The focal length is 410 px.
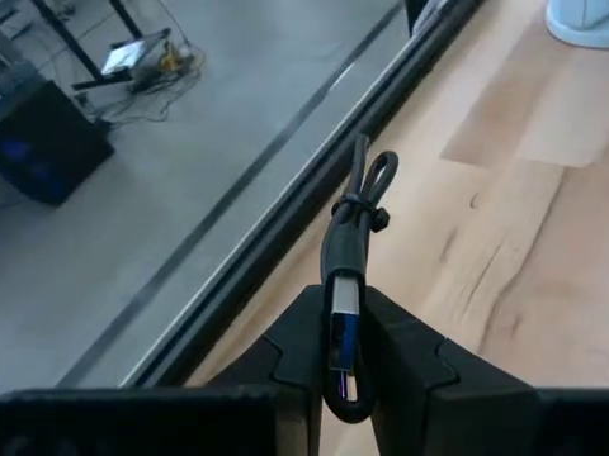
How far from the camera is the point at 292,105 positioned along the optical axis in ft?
6.507

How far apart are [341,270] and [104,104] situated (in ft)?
10.057

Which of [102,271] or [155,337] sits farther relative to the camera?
[102,271]

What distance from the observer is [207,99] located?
7.570 ft

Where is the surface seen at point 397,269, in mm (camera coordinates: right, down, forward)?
(56, 25, 246)

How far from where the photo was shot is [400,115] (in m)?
0.322

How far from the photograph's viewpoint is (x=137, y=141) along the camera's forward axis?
2.287m

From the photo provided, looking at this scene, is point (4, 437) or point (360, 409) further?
point (360, 409)

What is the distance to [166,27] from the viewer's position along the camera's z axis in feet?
9.433

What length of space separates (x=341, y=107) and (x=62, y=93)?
4.535 feet

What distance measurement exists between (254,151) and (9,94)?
125.4 centimetres

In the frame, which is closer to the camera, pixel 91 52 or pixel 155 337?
pixel 155 337

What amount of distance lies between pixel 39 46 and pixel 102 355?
270.0 cm

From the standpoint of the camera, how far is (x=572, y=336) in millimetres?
190

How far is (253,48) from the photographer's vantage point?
250.4 centimetres

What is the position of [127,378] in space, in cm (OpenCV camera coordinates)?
(-10.7, 9.1, 24.6)

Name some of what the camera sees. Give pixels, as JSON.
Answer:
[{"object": "bundled thin black cable", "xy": [353, 217]}]

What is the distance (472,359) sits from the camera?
0.219 feet
